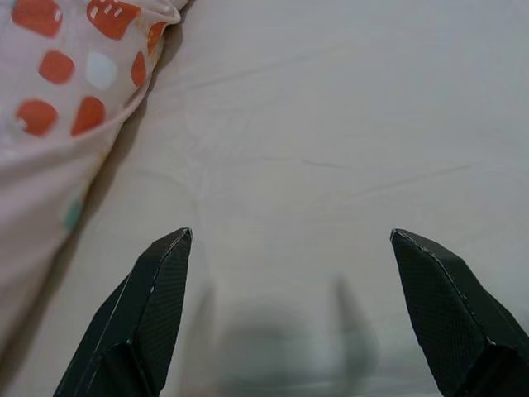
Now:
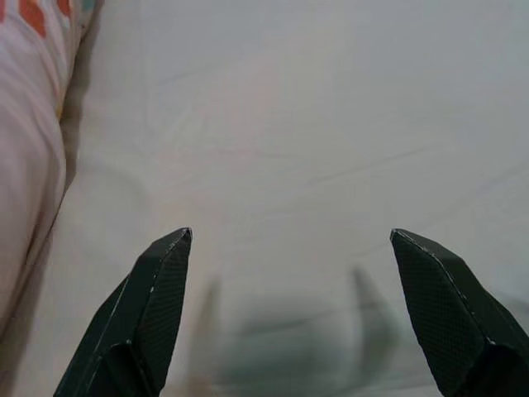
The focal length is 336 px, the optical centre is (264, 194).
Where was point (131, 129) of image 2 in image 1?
[160, 139]
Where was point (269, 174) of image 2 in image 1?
[295, 187]
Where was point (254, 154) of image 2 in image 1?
[280, 168]
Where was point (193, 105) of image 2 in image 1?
[220, 118]
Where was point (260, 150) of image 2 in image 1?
[286, 164]
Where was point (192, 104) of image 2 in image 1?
[219, 118]
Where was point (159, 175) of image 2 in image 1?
[189, 184]
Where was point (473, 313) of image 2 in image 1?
on the gripper
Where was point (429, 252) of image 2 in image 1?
on the gripper
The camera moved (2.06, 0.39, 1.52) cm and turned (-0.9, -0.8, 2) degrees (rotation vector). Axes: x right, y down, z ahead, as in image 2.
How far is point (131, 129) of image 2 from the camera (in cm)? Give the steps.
Match in image 1: (160, 139)
Lens distortion: small
With the camera's turn undone = (160, 139) rotated by (0.9, 0.8, -2) degrees = (163, 137)
Disparity in x = 163 - 131 = 32 px
Pixels from centre = 163 - 264 = -101 px
Depth = (focal length * move right - pixels from centre * move ahead) / disparity = (336 * 2.06 - (-101) * 1.52) / 32 = (692.16 - (-153.52)) / 32 = 845.68 / 32 = 26.4 cm
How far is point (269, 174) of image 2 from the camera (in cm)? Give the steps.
Match in image 1: (295, 187)
Lens distortion: small
With the camera's turn undone = (295, 187) rotated by (0.9, 0.8, -2) degrees = (299, 181)
Disparity in x = 299 - 269 = 30 px
Pixels from centre = 299 - 264 = 35 px
Depth = (focal length * move right - pixels from centre * move ahead) / disparity = (336 * 2.06 - 35 * 1.52) / 30 = (692.16 - 53.2) / 30 = 638.96 / 30 = 21.3 cm
